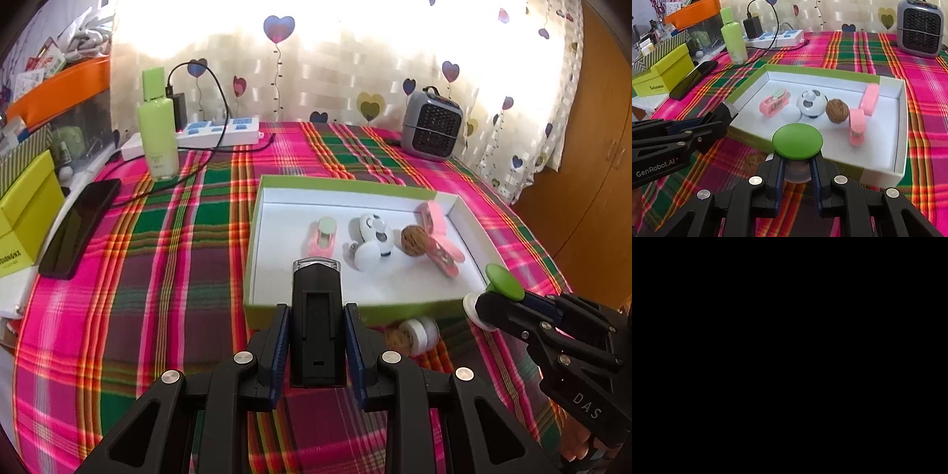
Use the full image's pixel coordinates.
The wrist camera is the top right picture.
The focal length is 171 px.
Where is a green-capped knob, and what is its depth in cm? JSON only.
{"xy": [797, 140], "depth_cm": 10.8}
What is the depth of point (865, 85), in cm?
23.9
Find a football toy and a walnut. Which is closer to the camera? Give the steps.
Football toy: pixel (812, 103), depth ≈ 22.9 cm
Walnut: pixel (837, 111), depth ≈ 20.3 cm
Compare the depths: 20.3 < 22.9
Closer to the camera: walnut
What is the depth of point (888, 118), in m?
0.204
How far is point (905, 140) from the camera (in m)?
0.140
